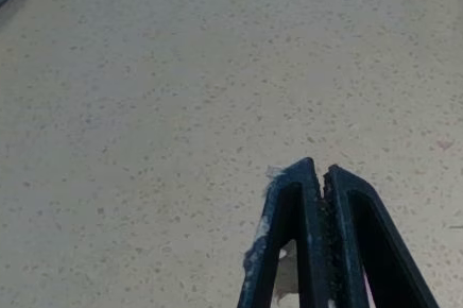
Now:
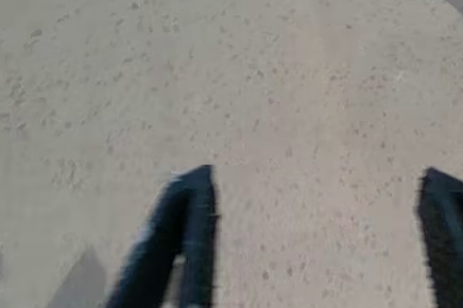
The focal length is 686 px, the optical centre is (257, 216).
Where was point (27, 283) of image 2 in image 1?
[122, 31]
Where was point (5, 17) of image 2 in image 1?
out of view
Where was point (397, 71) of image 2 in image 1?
out of view
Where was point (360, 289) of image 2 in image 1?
[334, 52]
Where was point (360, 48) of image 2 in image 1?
out of view
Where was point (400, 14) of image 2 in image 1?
out of view
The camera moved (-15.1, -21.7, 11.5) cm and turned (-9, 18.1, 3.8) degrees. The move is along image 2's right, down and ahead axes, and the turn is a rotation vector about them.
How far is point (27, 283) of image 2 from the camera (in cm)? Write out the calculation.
In image 1: (122, 31)
Lens distortion: small
With the camera's turn undone = (122, 31) rotated by (9, -18.1, -3.8) degrees = (-164, -106)
Shift in y = -106 - 283 = -389 px
Pixels from centre = -106 - 216 = -322 px
Depth = (focal length * move down - pixels from centre * move ahead) / shift = (686 * (-21.7) - (-322) * 11.5) / (-389) = (-14886.2 - (-3703)) / (-389) = -11183.2 / (-389) = 28.7 cm
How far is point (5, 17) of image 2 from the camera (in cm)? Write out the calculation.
In image 1: out of view, so can't triangulate
Depth ≈ 33.2 cm
